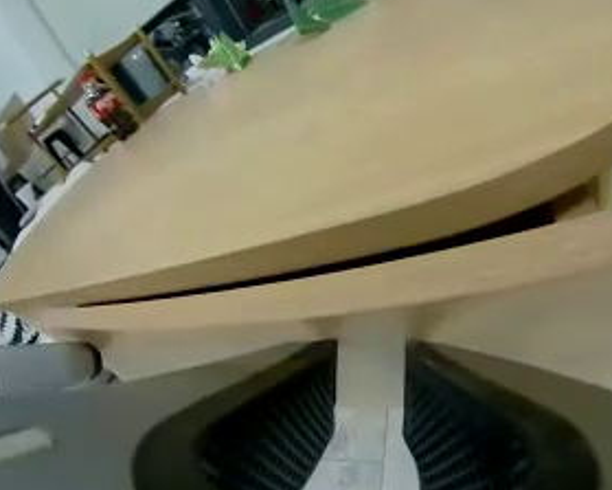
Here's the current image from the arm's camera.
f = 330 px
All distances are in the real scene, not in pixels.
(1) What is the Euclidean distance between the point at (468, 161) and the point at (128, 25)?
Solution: 68.3 inches or so.
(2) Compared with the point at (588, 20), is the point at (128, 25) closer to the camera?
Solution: nope
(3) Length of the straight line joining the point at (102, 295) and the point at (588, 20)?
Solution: ~10.3 inches
